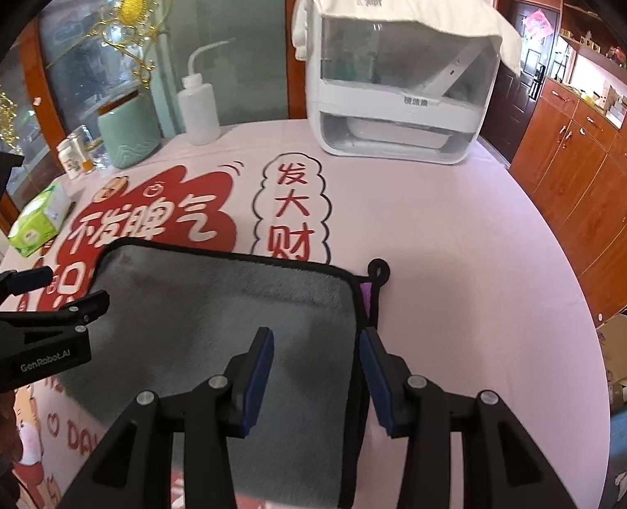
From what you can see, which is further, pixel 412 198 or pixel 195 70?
pixel 195 70

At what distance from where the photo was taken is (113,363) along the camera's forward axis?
0.150 meters

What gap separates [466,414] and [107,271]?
31.8 cm

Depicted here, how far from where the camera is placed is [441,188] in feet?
1.011

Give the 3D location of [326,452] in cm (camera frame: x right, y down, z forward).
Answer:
(0.8, 12.5, 12.3)

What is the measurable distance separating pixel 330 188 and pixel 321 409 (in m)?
0.240

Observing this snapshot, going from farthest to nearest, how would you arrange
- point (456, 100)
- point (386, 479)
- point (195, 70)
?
point (195, 70) → point (456, 100) → point (386, 479)

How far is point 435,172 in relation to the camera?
1.096ft

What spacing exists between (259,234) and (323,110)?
6.85 inches

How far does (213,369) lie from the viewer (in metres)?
0.163

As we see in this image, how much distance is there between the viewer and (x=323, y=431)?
133mm

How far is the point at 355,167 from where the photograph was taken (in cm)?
32.9

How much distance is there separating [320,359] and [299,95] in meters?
0.459

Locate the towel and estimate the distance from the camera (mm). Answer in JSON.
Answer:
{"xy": [217, 339], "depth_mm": 178}

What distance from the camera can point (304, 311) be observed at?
0.193 meters

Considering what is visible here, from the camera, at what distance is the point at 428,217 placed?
0.890 feet

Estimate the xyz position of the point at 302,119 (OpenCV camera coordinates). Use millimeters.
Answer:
(-22, -259, 434)

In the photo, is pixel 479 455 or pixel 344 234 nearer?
pixel 479 455
